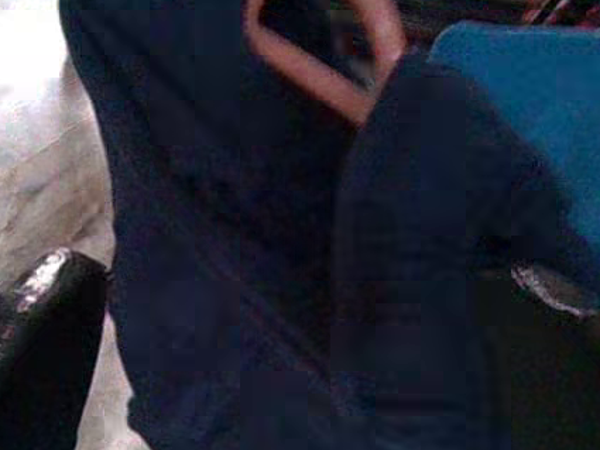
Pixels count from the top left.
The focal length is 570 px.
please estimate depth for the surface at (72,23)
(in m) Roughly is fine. 0.27
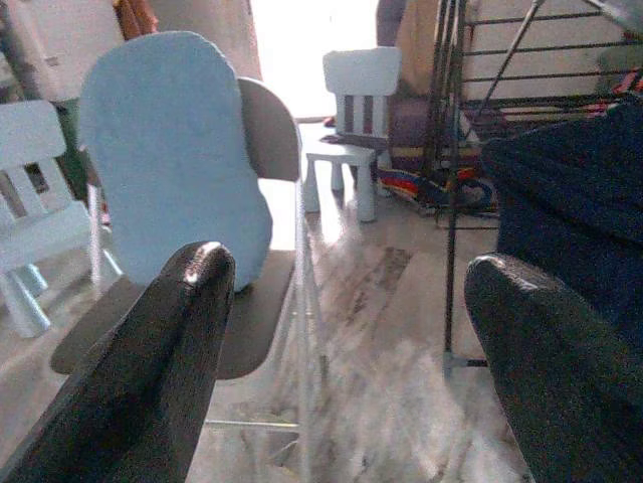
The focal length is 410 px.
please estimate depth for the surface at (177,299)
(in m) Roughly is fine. 0.07
